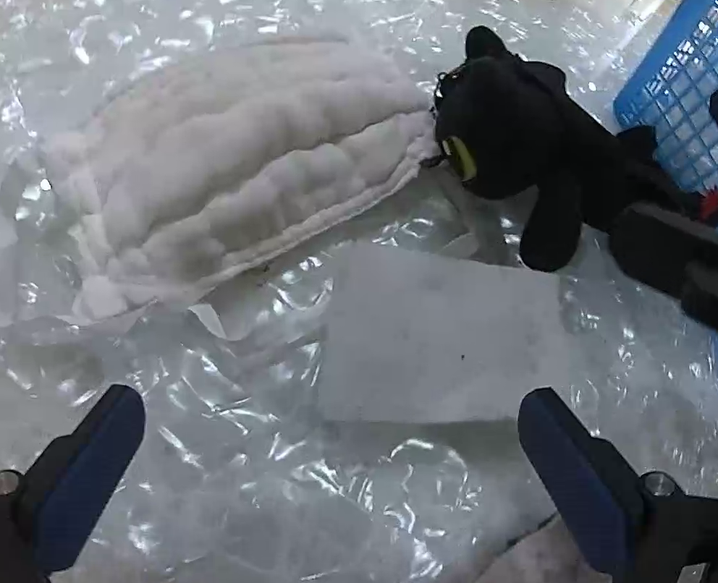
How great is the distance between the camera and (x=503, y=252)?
18.3cm

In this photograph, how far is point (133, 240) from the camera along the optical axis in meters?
0.127

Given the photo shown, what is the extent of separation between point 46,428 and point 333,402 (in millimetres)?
97

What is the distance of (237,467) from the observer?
131mm

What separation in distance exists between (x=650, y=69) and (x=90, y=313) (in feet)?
0.996

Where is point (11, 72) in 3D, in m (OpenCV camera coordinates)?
(-0.170, -0.105, 0.148)

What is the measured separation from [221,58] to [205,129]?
1.89 inches

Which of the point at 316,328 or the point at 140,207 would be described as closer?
the point at 140,207

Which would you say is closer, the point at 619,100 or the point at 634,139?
the point at 634,139

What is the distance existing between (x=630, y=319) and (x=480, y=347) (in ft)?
0.361

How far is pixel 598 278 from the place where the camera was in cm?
19.4

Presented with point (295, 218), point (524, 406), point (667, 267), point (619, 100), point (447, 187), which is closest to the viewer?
point (667, 267)

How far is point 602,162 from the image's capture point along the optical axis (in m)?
0.151

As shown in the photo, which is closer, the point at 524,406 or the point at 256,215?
the point at 524,406

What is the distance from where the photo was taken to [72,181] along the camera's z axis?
0.125 meters

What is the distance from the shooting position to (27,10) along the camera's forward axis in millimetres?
160

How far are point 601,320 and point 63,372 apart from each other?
0.222 m

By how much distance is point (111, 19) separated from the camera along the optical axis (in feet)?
0.562

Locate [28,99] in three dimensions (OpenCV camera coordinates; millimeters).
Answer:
(-151, -86, 147)

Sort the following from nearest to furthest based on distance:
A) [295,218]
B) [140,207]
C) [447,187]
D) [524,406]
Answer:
[524,406]
[140,207]
[295,218]
[447,187]

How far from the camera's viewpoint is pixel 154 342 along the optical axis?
0.447 ft

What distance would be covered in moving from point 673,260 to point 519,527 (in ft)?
0.397

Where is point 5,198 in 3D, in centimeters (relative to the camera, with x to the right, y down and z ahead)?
(-14.1, -3.5, 13.3)
